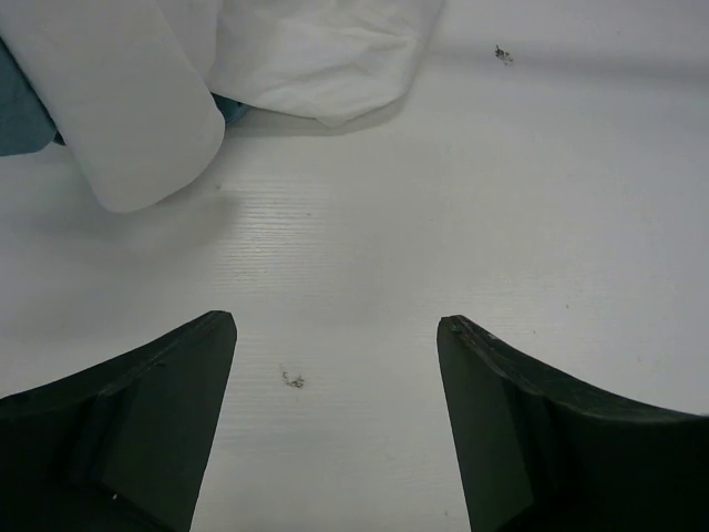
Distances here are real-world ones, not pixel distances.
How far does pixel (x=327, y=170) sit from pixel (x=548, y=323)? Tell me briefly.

Roughly 0.223 m.

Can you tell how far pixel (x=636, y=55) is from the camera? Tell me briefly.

Somewhere near 0.434 m.

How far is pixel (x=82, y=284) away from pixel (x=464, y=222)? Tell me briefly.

It's about 0.300 m.

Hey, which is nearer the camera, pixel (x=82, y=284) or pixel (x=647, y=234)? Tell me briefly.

Pixel (x=82, y=284) sits closer.

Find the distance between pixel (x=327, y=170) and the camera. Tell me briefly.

Maybe 0.357 m.

